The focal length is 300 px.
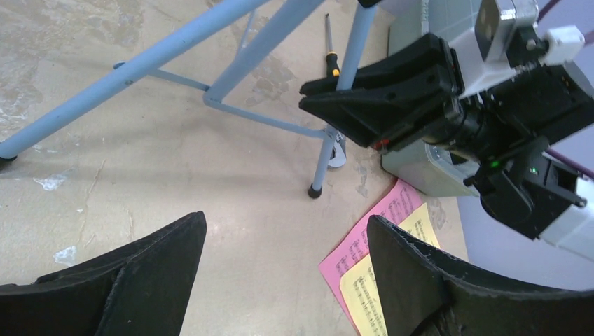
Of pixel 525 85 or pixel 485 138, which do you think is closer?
pixel 525 85

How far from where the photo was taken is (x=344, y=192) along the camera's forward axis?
0.51 metres

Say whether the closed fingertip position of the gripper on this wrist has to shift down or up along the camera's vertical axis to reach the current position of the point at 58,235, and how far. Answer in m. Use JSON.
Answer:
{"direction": "down", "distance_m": 0.035}

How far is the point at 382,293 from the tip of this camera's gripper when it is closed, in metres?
0.06

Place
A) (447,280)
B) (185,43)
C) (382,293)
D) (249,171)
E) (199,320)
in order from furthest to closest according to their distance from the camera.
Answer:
1. (249,171)
2. (199,320)
3. (185,43)
4. (382,293)
5. (447,280)

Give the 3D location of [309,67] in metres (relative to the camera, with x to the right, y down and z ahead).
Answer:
(0.016, -0.176, 0.524)

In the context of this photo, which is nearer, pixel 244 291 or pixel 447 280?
pixel 447 280

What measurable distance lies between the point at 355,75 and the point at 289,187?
0.21 meters

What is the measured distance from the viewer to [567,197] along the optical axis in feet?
0.86

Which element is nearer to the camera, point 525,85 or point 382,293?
point 382,293

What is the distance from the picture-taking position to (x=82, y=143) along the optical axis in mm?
295

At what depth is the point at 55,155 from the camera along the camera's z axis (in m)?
0.28

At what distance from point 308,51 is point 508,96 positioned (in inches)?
13.78

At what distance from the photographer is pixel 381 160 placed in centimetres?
58.6

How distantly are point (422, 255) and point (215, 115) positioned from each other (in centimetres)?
34.9

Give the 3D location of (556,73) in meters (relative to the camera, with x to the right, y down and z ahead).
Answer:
(0.201, -0.075, 0.235)

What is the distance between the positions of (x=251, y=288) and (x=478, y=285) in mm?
341

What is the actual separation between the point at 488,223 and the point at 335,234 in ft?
1.59

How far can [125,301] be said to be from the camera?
0.08 m

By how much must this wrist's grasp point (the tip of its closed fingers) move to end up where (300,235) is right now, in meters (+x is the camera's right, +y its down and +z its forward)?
(0.006, 0.070, 0.284)

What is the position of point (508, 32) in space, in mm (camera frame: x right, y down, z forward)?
(139, -91, 200)

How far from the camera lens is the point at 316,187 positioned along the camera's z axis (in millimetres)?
438

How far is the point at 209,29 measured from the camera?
192 mm

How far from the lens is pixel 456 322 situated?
0.07m

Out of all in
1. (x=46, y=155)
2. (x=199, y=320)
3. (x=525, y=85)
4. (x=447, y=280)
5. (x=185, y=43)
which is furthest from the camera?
(x=199, y=320)

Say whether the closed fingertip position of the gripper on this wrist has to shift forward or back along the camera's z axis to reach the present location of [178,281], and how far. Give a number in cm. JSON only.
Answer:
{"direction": "back", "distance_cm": 3.4}

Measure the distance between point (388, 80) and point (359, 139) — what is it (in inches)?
2.40
